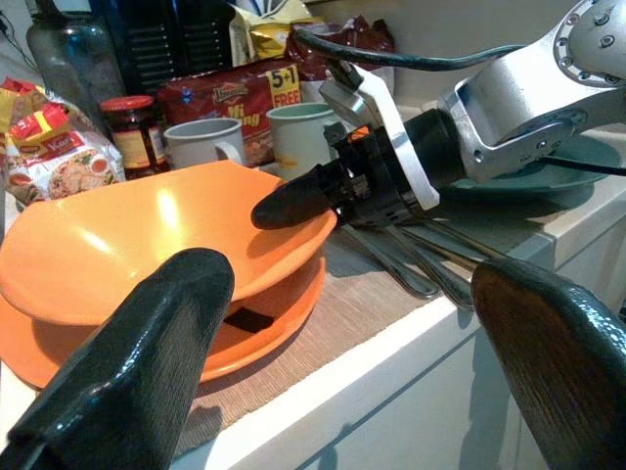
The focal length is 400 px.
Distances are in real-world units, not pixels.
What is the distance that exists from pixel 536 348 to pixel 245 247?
237mm

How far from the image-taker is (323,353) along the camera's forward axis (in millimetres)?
217

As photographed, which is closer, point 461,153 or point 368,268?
point 461,153

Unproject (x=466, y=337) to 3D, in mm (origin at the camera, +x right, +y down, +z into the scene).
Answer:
(102, 69, 271)

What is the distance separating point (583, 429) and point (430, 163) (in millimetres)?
182

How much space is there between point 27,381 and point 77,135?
0.296 metres

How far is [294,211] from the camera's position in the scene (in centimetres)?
25.2

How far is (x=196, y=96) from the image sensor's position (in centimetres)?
46.4

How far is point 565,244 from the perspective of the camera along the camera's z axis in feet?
1.042

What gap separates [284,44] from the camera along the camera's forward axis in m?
0.591

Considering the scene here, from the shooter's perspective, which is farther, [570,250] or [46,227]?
[570,250]

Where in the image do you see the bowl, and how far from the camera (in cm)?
[127,246], 27.9 cm

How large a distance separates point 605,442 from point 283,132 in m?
0.411

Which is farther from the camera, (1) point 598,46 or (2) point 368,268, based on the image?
(2) point 368,268

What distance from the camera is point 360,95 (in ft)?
0.803

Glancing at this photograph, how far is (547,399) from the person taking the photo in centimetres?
7.3

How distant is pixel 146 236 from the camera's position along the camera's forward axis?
289 mm

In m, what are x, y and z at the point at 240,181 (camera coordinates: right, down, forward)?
(-0.060, -0.043, 0.314)
